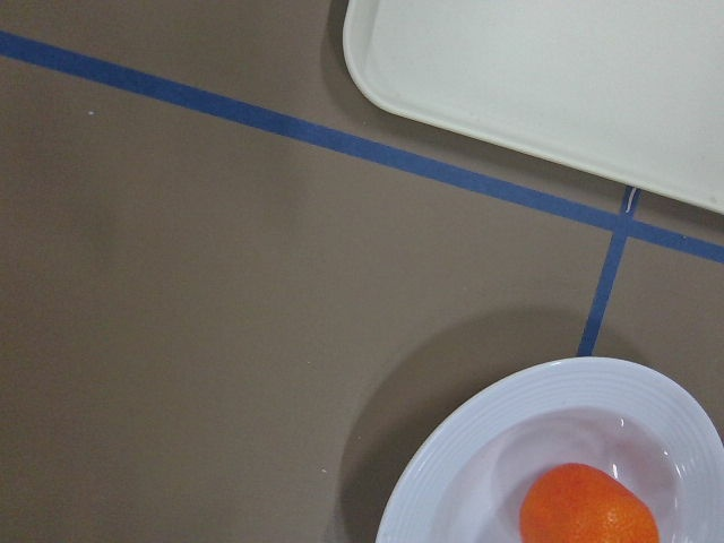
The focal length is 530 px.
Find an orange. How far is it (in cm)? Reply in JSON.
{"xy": [577, 503], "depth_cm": 28.0}
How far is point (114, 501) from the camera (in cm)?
26.5
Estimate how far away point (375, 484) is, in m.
0.294
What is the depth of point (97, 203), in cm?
24.6
